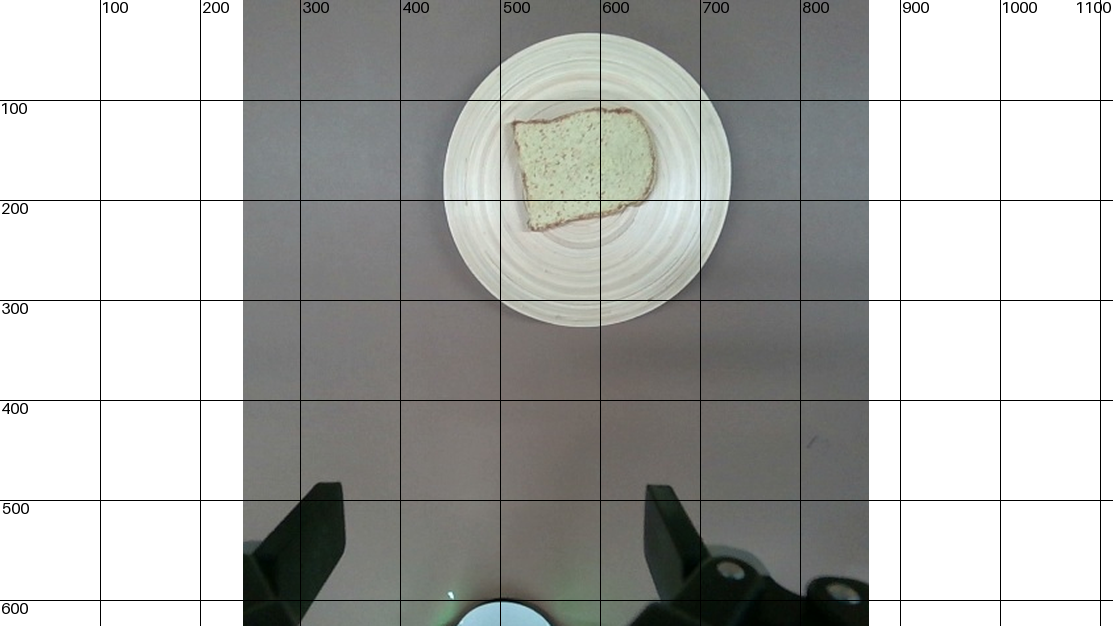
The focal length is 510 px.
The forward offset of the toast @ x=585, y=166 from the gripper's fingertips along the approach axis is 398 millimetres.
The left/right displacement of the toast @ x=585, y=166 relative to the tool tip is 72 millimetres right.
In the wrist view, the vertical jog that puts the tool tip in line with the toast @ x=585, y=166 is 194 millimetres up.
